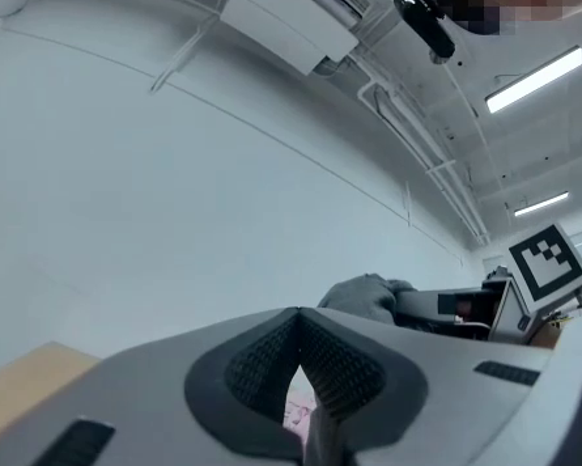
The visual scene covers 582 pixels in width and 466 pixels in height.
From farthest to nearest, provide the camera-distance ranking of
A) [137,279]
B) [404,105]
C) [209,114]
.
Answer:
[404,105] → [209,114] → [137,279]

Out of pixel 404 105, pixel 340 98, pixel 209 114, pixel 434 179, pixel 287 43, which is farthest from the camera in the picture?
pixel 434 179

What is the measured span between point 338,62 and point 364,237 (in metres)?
1.488

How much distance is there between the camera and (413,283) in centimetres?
192.9

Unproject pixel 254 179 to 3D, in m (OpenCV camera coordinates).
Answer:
(-0.217, -0.309, 1.118)

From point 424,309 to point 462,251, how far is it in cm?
488.8

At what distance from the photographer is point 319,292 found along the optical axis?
120.4 centimetres

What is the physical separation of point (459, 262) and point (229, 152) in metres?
4.397

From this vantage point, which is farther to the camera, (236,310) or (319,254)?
(319,254)

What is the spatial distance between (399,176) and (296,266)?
2047 mm

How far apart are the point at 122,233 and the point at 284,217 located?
83.7 cm

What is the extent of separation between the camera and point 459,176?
2.168 meters

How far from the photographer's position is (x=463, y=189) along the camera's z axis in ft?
7.250

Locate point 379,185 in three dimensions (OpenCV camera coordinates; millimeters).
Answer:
(950, -499, 1944)

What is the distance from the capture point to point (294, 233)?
47.13 inches

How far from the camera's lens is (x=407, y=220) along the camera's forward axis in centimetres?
214.5

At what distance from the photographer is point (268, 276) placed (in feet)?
3.422

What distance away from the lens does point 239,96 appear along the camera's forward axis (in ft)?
3.913

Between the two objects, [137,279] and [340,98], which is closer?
[137,279]

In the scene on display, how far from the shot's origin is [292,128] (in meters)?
1.402

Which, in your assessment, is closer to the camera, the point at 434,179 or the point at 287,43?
the point at 287,43

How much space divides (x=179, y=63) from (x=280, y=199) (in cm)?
121.8

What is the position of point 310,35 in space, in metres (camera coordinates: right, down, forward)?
(0.137, -1.477, 1.062)
